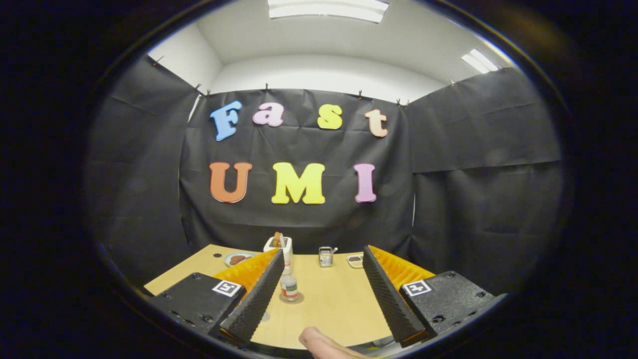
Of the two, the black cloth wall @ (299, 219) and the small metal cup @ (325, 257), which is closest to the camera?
small metal cup
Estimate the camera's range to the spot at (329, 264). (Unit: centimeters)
75.1
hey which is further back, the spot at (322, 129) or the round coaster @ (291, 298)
spot at (322, 129)
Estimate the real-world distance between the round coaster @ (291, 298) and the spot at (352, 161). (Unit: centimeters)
99.6
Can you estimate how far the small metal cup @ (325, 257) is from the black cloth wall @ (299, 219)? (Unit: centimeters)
34.1
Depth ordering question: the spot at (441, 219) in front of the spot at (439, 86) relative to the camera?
yes
